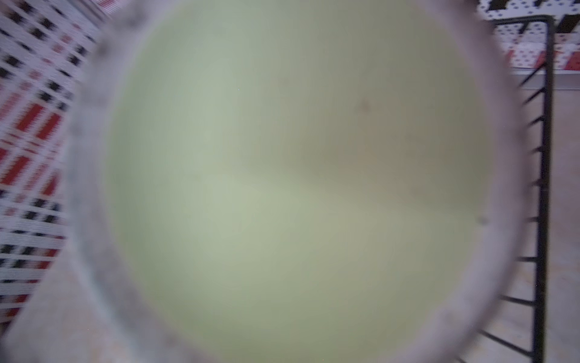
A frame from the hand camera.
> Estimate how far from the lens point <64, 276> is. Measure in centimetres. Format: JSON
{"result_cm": 46.5}
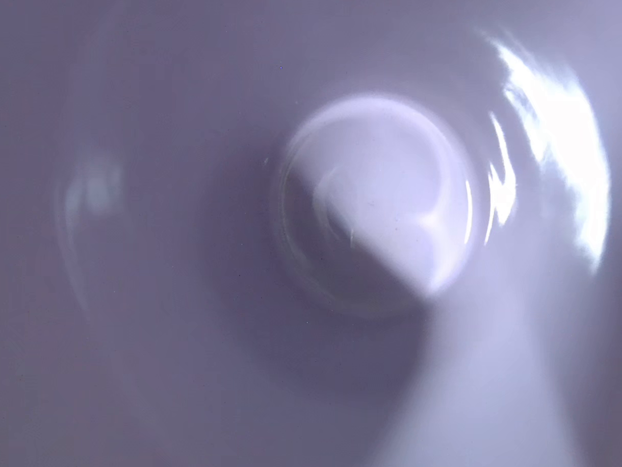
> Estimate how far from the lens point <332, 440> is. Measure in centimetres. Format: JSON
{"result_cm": 7.8}
